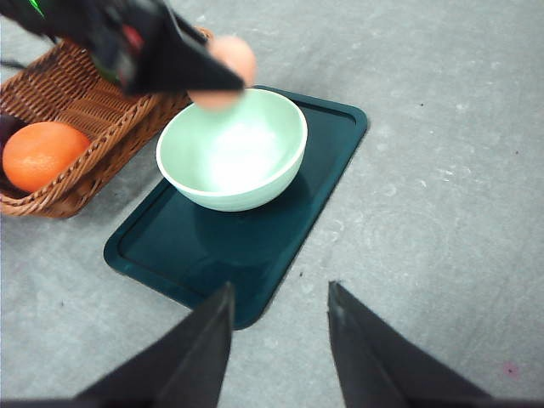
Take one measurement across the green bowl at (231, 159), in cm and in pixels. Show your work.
Real size ≈ 12.6 cm
Edges: (162, 173), (306, 133)
Size in the image = √((306 - 162)² + (173 - 133)²) = 149 px
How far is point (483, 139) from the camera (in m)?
0.381
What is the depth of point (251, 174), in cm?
37.9
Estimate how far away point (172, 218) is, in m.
0.365
